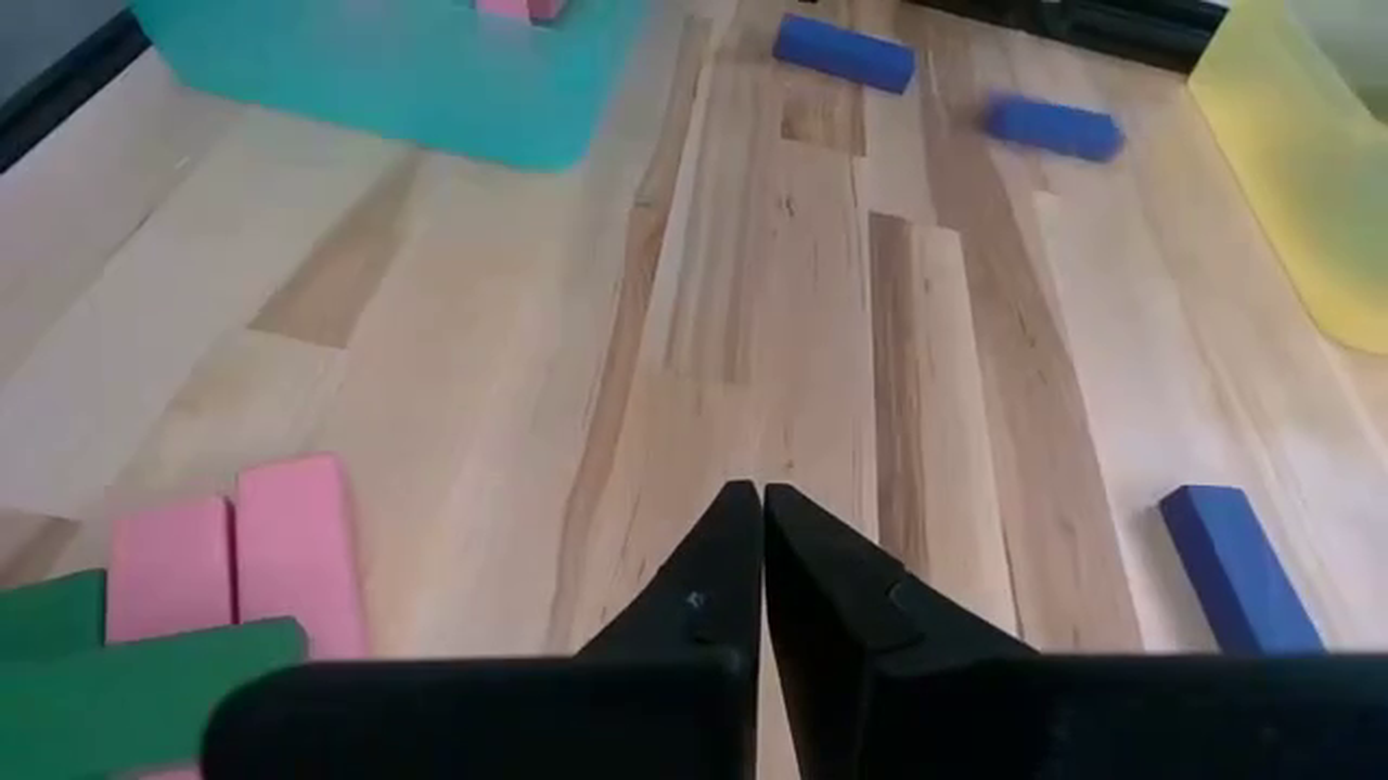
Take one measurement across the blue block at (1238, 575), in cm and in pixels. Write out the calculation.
Actual size ≈ 2.8 cm
Edge pixels: (1200, 595), (1275, 557)
Size in the image = √((1275 - 1200)² + (595 - 557)²) = 84 px
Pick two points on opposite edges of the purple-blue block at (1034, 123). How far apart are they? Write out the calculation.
Actual size ≈ 7.8 cm
Edge pixels: (988, 114), (1121, 142)
Size in the image = √((1121 - 988)² + (142 - 114)²) = 136 px
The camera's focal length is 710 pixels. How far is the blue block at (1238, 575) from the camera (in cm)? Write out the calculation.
Distance = focal length · actual size / size in the image = 710 · 2.8 / 84 = 23.7 cm
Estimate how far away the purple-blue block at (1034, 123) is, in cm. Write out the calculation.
Distance = focal length · actual size / size in the image = 710 · 7.8 / 136 = 40.7 cm
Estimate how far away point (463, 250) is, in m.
0.26
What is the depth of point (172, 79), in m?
0.28
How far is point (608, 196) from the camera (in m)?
0.29
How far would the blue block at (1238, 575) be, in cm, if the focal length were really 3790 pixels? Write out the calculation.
Distance = focal length · actual size / size in the image = 3790 · 2.8 / 84 = 126.3 cm
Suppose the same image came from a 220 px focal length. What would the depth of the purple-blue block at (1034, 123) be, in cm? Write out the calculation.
Distance = focal length · actual size / size in the image = 220 · 7.8 / 136 = 12.6 cm
